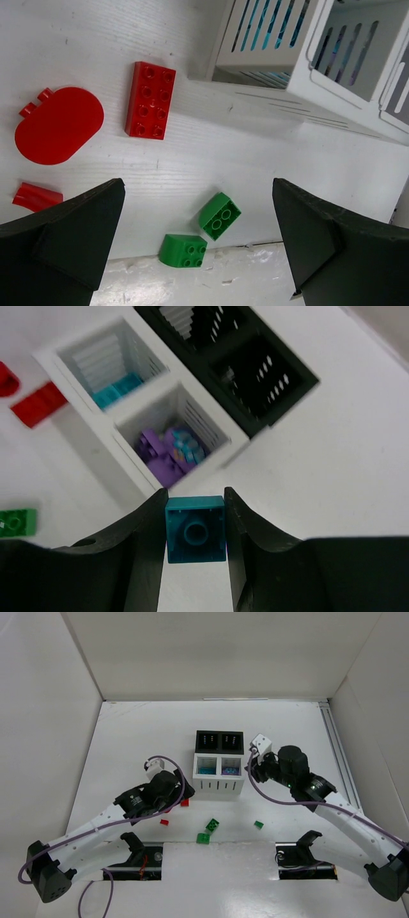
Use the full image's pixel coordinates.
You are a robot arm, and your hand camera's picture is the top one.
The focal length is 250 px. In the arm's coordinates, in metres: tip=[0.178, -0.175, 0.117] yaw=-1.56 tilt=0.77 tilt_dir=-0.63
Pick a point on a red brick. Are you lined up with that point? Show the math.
Red brick: at (151, 99)
Spot straight below the gripper: (142, 145)
Error right in the image ≈ 0.005 m
Error up in the image ≈ 0.043 m
Image right, in the arm's axes = (cos(yaw), sin(yaw)) = (cos(-1.56), sin(-1.56)) = (0.011, -1.000)
Image up, in the arm's axes = (-sin(yaw), cos(yaw)) = (1.000, 0.011)
Move = error right · image right + error up · image up = 0.005 · (0.011, -1.000) + 0.043 · (1.000, 0.011) = (0.043, -0.005) m
Target = tip + move = (0.178, -0.175) + (0.043, -0.005) = (0.221, -0.180) m
Length of the move = √(0.043² + (-0.005)²) = 0.043 m
Lined up (within 0.02 m)? 0.043 ≥ 0.02, so no
